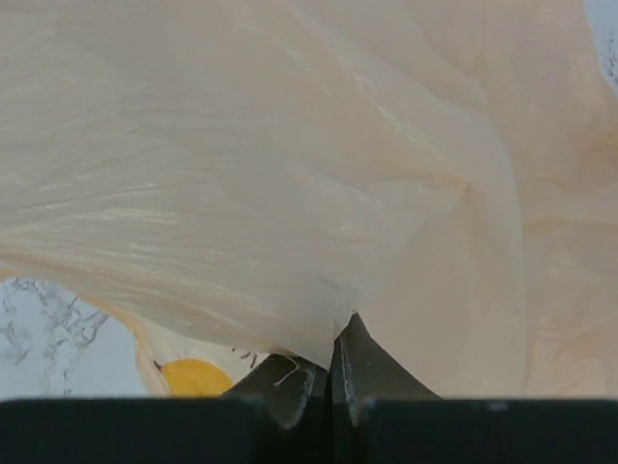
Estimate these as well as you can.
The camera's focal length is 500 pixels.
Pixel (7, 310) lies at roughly 34.9 centimeters from the camera.
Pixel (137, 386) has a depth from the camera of 33.5 centimeters.
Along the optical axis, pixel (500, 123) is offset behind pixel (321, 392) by 19.6 centimeters.
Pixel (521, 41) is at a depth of 28.0 centimeters.
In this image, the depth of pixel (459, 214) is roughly 25.5 centimeters.
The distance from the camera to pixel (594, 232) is 28.0 centimeters.
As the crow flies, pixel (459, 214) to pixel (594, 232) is 9.1 centimeters.
